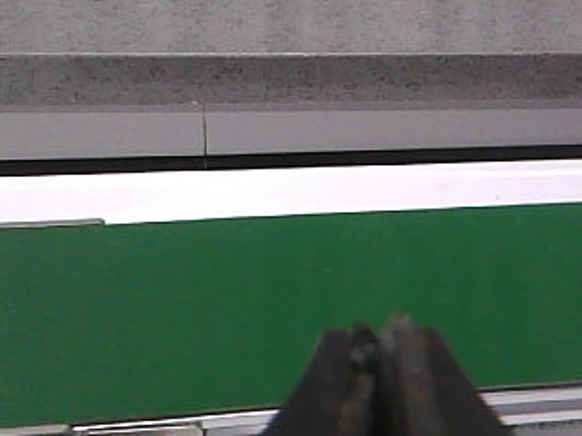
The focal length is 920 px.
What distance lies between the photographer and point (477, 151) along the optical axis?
0.726 m

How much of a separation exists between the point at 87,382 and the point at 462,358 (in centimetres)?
16.8

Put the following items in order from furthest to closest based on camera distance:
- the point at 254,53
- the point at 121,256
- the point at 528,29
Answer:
the point at 528,29 → the point at 254,53 → the point at 121,256

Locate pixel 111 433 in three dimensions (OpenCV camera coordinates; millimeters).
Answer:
(-73, 88, 393)

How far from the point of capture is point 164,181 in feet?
2.271

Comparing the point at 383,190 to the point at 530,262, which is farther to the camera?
the point at 383,190

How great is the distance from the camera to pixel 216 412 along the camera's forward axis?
400 mm

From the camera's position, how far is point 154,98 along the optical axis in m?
0.669

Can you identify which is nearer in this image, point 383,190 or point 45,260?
point 45,260

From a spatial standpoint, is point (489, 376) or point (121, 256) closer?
point (489, 376)

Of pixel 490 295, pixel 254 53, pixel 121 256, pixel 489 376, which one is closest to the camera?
pixel 489 376

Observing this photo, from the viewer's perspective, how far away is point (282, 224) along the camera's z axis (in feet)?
1.709

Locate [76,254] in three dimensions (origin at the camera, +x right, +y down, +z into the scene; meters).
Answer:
(-0.112, 0.019, 0.497)

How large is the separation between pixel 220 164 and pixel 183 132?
0.039 m

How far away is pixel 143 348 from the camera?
17.12 inches

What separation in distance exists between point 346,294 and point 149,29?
311mm

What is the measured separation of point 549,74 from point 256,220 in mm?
286

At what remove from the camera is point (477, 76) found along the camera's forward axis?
26.56 inches

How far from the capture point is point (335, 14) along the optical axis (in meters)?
0.727

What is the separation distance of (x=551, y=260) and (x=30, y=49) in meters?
0.381

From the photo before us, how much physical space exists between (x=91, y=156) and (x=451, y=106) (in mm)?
274

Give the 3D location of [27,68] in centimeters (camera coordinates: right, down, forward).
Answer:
(-17.9, -10.3, 64.8)

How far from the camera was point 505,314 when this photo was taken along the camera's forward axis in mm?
452
